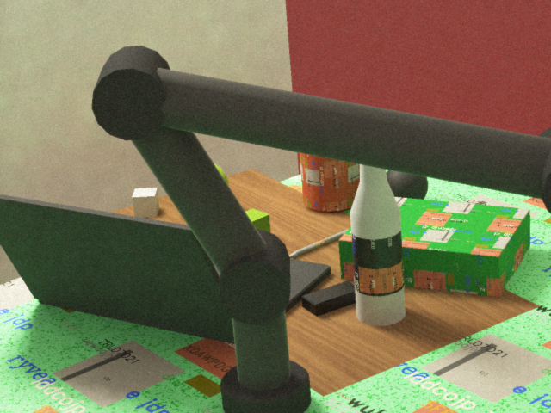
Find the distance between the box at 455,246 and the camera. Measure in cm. 176 centimetres
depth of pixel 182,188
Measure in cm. 142 centimetres
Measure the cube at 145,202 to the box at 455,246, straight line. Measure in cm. 52 centimetres
